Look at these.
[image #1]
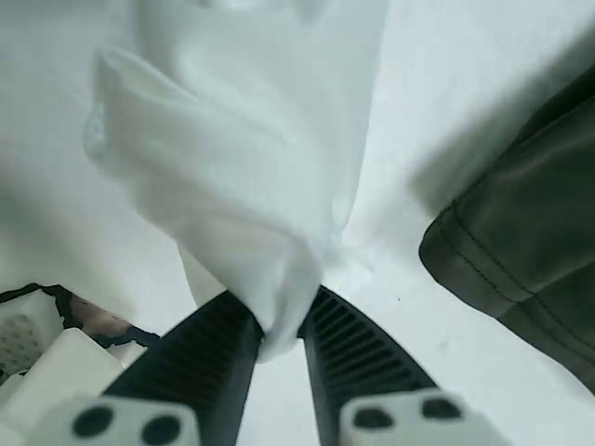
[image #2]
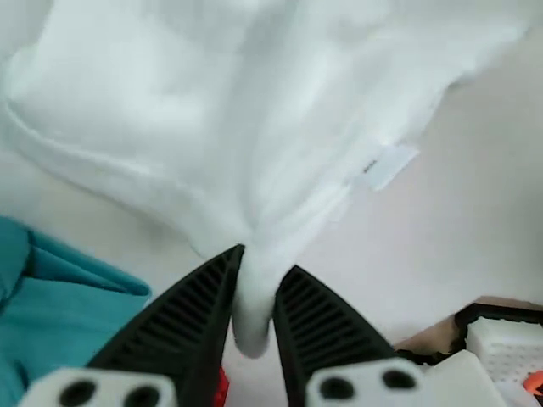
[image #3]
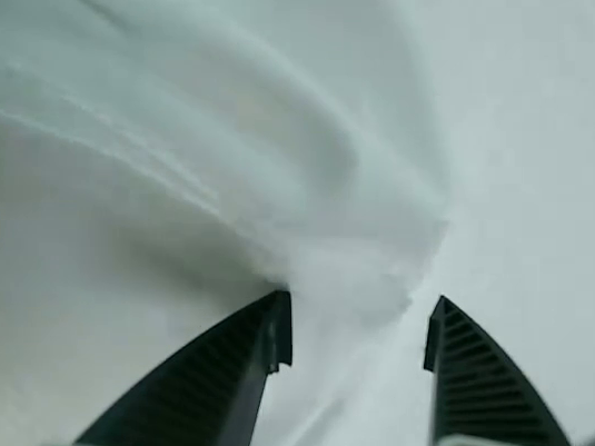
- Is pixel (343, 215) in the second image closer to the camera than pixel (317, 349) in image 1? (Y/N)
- N.
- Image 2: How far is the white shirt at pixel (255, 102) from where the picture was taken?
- 0.14 m.
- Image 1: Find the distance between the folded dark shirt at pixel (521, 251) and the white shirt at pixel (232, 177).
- 0.09 m.
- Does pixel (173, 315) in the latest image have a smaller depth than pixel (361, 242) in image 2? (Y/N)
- Y.
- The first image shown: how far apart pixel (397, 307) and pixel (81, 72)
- 0.15 m.
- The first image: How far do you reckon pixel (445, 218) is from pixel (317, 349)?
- 0.06 m.
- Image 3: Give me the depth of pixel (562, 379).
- 0.15 m.
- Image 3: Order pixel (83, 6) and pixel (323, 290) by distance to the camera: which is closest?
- Pixel (83, 6).
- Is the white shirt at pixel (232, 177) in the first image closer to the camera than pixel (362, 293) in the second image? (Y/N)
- Y.
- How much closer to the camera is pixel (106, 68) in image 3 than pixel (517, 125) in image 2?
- 0.04 m.
